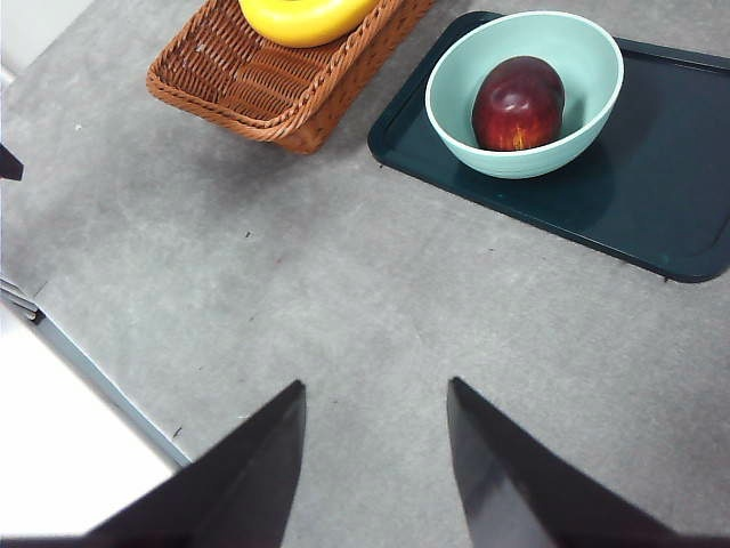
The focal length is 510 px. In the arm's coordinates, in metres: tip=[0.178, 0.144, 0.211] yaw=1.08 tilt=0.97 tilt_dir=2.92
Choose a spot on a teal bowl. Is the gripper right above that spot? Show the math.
Teal bowl: pixel (582, 51)
Where the gripper would land: (500, 504)
Gap right in the image ≈ 0.093 m
Gap up in the image ≈ 0.264 m
Image right, in the arm's axes = (cos(yaw), sin(yaw)) = (cos(1.08), sin(1.08)) = (0.471, 0.882)
Image up, in the arm's axes = (-sin(yaw), cos(yaw)) = (-0.882, 0.471)
Move = gap right × image right + gap up × image up = 0.093 × (0.471, 0.882) + 0.264 × (-0.882, 0.471) = (-0.189, 0.206) m
Goal = tip + move = (0.178, 0.144) + (-0.189, 0.206) = (-0.011, 0.350) m
Distance to move = √((-0.189)² + 0.206²) = 0.280 m
Lined up (within 0.02 m)? 0.280 ≥ 0.02, so no
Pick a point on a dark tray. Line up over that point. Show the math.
Dark tray: pixel (642, 199)
Where the gripper would land: (500, 504)
Gap right in the image ≈ 0.110 m
Gap up in the image ≈ 0.171 m
Image right, in the arm's axes = (cos(yaw), sin(yaw)) = (cos(1.08), sin(1.08)) = (0.471, 0.882)
Image up, in the arm's axes = (-sin(yaw), cos(yaw)) = (-0.882, 0.471)
Move = gap right × image right + gap up × image up = 0.110 × (0.471, 0.882) + 0.171 × (-0.882, 0.471) = (-0.099, 0.178) m
Goal = tip + move = (0.178, 0.144) + (-0.099, 0.178) = (0.079, 0.322) m
Distance to move = √((-0.099)² + 0.178²) = 0.204 m
Lined up before the move (within 0.02 m)? 0.204 ≥ 0.02, so no
